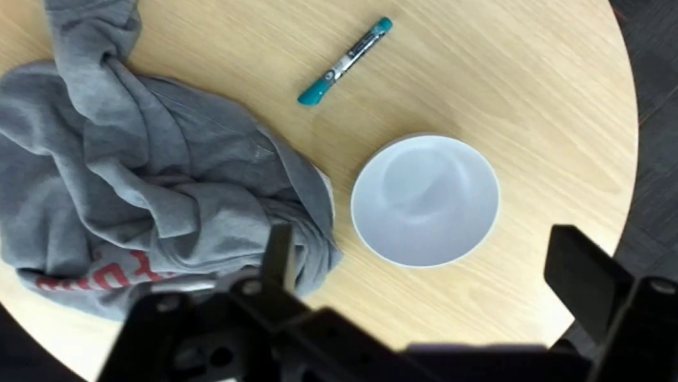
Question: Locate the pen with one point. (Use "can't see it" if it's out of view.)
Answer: (345,61)

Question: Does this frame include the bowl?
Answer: Yes

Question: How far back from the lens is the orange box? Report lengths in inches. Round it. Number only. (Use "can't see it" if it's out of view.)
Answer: can't see it

